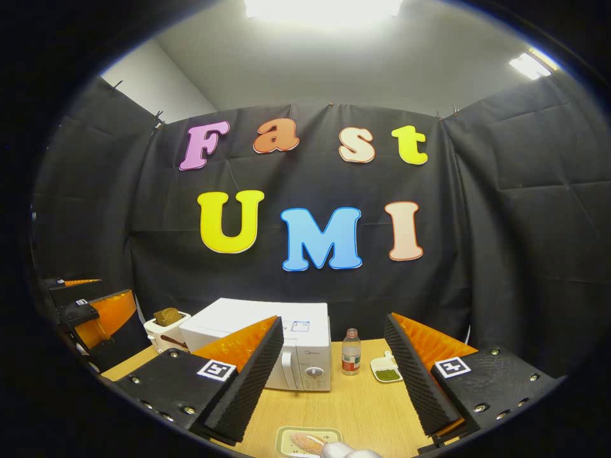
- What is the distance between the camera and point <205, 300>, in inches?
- 34.1 in
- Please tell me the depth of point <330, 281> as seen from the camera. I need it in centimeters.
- 85.0 cm
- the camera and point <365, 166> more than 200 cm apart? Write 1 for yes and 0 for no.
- 0
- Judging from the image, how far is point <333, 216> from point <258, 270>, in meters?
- 0.427 m
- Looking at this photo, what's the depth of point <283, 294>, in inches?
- 33.7 in
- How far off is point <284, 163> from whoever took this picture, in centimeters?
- 91.3 cm
